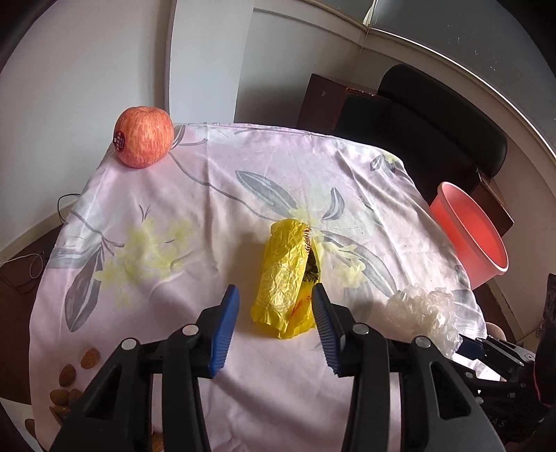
In this image, pixel <301, 115> is behind pixel <100, 204> by roughly 25.5 in.
In this photo, of pixel <312, 356> and pixel <321, 198>, the more distant one is pixel <321, 198>.
The estimated depth of pixel <155, 72> from the camera is 20.1 in.
Pixel <362, 214> appears at a camera distance of 9.9 in.
